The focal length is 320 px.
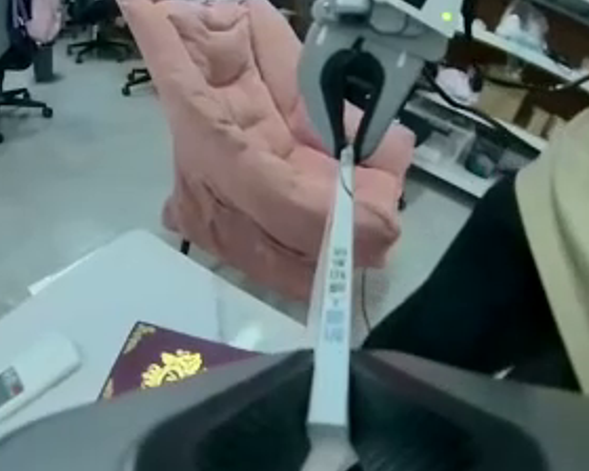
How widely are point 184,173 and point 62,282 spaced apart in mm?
322

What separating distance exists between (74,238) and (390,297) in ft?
4.132

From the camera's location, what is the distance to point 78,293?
48.0 cm

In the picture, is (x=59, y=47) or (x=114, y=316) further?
(x=59, y=47)

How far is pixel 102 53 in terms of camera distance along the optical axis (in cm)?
268.9

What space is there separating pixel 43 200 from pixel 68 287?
1053 mm

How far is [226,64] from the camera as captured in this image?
74.4cm

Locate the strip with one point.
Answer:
(335, 274)

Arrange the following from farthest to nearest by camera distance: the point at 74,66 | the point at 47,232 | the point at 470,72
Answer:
the point at 74,66, the point at 470,72, the point at 47,232

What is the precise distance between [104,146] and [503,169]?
101.18 inches

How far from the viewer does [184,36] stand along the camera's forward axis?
599 millimetres

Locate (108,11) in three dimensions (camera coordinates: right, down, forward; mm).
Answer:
(-1799, -2033, 2347)

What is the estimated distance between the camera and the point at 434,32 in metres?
0.184

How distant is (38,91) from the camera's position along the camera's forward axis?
1892 millimetres

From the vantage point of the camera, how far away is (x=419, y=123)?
157.0cm

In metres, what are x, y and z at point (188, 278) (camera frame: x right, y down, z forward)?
(-0.189, 0.079, 0.561)

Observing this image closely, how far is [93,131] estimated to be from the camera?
5.466 feet

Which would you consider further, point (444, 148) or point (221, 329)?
point (444, 148)
